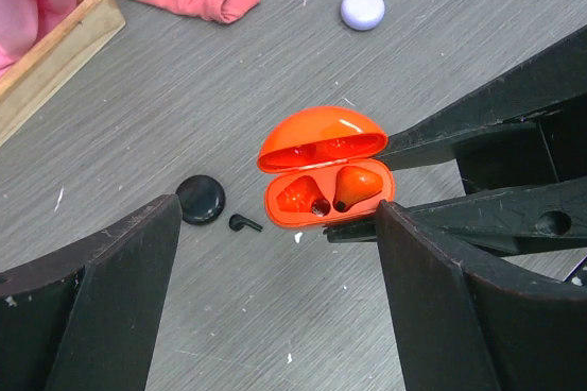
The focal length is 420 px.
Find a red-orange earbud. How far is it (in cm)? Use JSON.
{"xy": [359, 184], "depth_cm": 15.0}
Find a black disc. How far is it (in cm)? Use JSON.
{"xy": [201, 193], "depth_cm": 39.3}
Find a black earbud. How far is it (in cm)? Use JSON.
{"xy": [238, 221], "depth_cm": 39.4}
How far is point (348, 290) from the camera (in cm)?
38.3
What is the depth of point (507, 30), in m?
0.471
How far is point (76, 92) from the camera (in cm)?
44.8
